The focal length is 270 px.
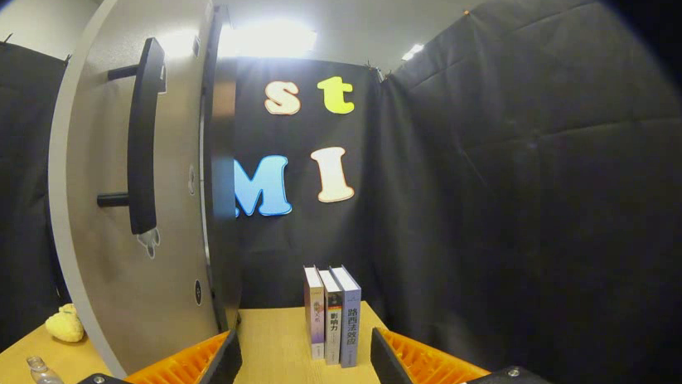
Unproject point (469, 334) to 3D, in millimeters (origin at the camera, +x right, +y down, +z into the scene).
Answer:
(463, 526, 708)

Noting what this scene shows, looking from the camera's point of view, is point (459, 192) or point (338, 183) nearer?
point (459, 192)

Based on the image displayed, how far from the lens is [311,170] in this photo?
1199mm

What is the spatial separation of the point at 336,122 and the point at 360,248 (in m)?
0.704

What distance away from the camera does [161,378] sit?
0.203 feet

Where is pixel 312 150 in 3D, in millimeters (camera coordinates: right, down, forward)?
(-128, -221, 1224)

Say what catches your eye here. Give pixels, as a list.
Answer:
- long dark handle (142, 133)

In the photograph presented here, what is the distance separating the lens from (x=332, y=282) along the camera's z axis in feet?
1.812

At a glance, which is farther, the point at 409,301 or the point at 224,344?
the point at 409,301

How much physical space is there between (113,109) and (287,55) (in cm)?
145.7

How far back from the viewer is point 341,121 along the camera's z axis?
1.309m

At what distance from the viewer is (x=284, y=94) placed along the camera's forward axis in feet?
4.103

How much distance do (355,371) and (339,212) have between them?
0.792 m

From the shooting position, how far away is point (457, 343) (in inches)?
28.92

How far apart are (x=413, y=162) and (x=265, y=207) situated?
0.690 meters

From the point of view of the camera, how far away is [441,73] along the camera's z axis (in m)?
0.943

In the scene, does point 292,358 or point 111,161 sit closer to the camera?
point 111,161

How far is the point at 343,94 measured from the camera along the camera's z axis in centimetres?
135.9
